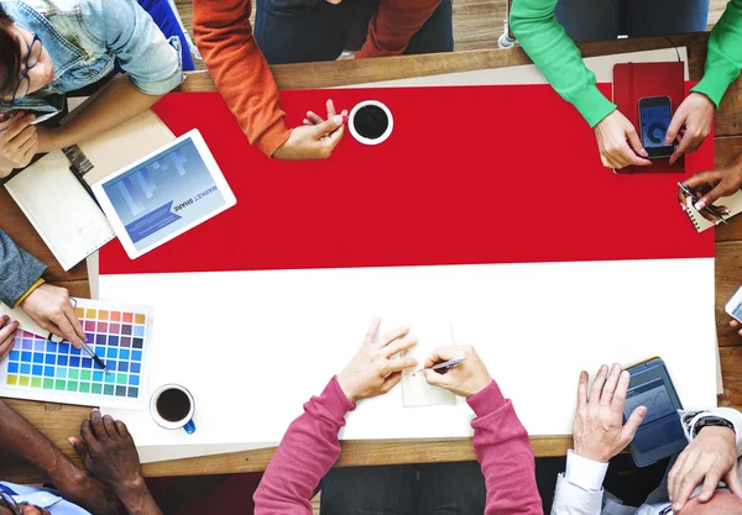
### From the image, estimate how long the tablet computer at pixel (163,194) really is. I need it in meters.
About 0.24 m

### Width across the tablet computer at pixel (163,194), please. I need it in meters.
About 0.17 m

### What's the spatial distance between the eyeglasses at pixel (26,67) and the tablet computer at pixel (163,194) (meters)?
About 0.37 m

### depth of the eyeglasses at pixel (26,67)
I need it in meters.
About 1.58 m

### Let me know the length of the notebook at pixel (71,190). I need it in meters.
About 0.33 m

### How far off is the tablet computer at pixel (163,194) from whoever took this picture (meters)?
About 1.84 m

